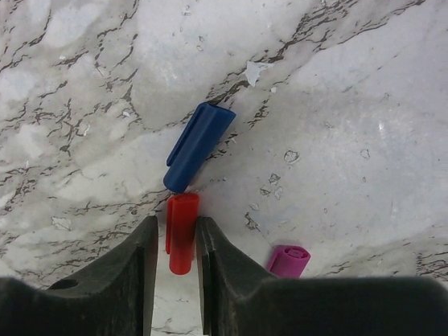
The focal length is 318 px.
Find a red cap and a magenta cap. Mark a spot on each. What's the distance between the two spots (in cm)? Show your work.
Red cap: pixel (181, 231), depth ≈ 14.6 cm
Magenta cap: pixel (289, 260), depth ≈ 13.9 cm
Offset in the image plane ≈ 4.9 cm
Depth offset = 14.6 - 13.9 = 0.7 cm
Distance = √(offset in the image plane² + depth offset²) = √(4.9² + 0.7²) = 4.9 cm
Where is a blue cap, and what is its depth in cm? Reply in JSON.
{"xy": [199, 144], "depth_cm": 12.6}
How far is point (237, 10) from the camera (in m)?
0.114
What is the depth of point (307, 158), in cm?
13.0
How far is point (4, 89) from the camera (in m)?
0.143
